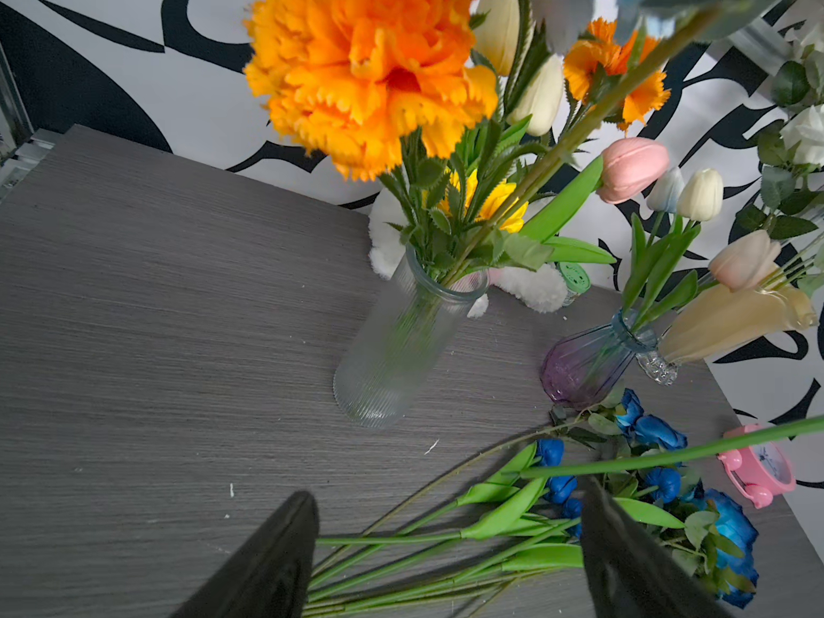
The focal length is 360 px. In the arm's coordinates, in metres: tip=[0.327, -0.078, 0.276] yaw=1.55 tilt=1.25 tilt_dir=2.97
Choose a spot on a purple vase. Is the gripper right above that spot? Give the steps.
Purple vase: pixel (580, 372)
Spot straight below the gripper: (296, 610)
Offset right in the picture ≈ 0.281 m
Offset up in the picture ≈ 0.232 m
Picture right, in the arm's axes = (cos(yaw), sin(yaw)) = (cos(1.55), sin(1.55)) = (0.021, 1.000)
Picture up, in the arm's axes = (-sin(yaw), cos(yaw)) = (-1.000, 0.021)
Move = offset right * picture right + offset up * picture up = 0.281 * (0.021, 1.000) + 0.232 * (-1.000, 0.021) = (-0.226, 0.286) m
New position = tip + move = (0.327, -0.078) + (-0.226, 0.286) = (0.101, 0.208) m
Distance to move = sqrt((-0.226)^2 + 0.286^2) = 0.365 m
Lined up (within 0.02 m)? 0.365 >= 0.02, so no
